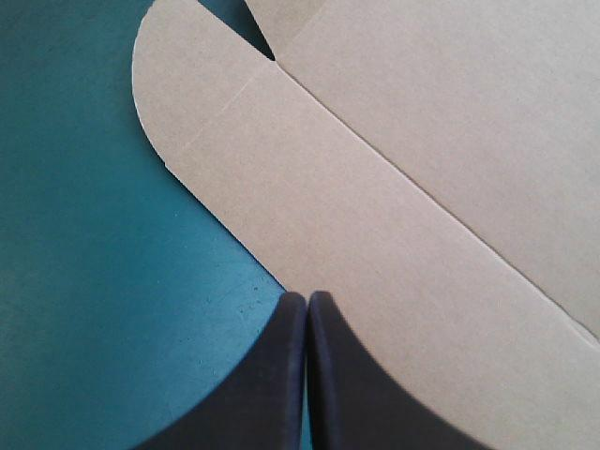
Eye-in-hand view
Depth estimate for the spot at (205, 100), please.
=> The depth is 31.8 cm.
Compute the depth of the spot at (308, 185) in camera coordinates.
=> About 29.6 cm.
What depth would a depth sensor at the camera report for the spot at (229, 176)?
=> The depth is 30.4 cm.
